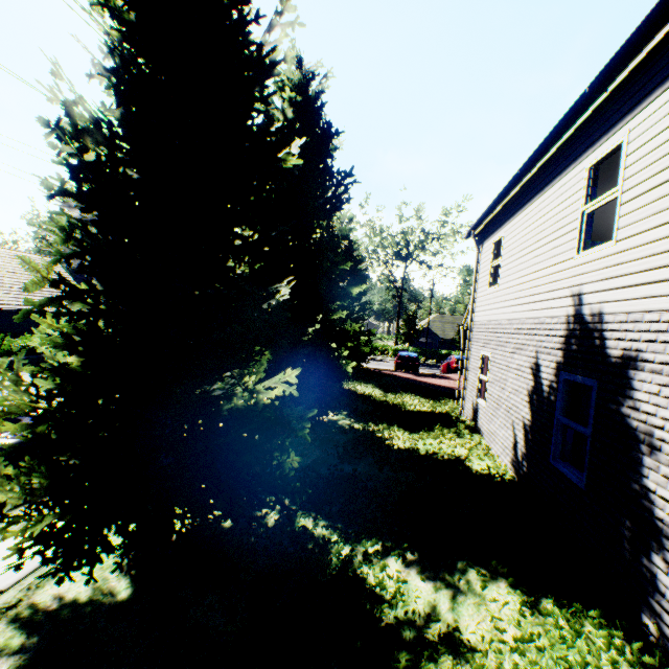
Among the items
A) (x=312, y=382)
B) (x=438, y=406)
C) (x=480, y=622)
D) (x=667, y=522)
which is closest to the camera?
(x=667, y=522)

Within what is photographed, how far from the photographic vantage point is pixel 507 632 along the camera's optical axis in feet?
12.1

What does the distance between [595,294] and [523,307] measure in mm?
2685

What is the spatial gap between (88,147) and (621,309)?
725 cm

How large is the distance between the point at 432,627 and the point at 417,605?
0.33 metres

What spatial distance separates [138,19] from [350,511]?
28.3 ft

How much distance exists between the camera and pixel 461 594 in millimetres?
4277

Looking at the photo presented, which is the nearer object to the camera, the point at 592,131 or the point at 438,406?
the point at 592,131

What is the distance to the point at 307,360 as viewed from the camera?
31.9 ft

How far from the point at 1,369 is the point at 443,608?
7.02 metres

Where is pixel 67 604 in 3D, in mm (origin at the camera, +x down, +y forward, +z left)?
(4030, 4988, 3983)

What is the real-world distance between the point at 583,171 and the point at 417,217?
39617 millimetres

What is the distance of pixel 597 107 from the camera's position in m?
5.20

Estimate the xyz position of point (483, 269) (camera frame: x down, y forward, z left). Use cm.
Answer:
(-222, 1136, -506)

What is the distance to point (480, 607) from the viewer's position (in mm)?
4039

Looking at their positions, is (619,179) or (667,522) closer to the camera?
(667,522)

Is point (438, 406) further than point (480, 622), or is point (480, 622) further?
point (438, 406)

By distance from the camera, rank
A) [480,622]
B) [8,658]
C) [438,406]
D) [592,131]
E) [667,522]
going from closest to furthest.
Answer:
[667,522] → [480,622] → [8,658] → [592,131] → [438,406]

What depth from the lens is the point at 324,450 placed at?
9.78 metres

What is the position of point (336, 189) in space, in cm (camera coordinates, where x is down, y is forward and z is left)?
(-442, 1022, -5)

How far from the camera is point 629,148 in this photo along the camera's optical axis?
4.56 meters

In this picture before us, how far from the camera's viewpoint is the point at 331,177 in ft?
37.2

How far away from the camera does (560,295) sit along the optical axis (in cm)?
602
